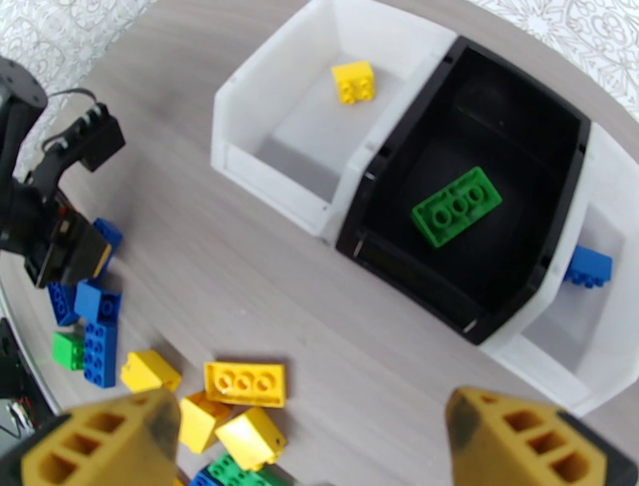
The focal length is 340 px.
<question>Please report the up or down distance, in the wrist camera image, between the gripper's pointing line and the black bin at (512, 119).</question>
<answer>2.9 inches up</answer>
<question>Say whether the black bin at (512, 119) is left of the gripper.</question>
<answer>no</answer>
<question>I need the approach-axis distance from the fingertips to the black bin at (512, 119).</question>
<answer>7.3 inches</answer>
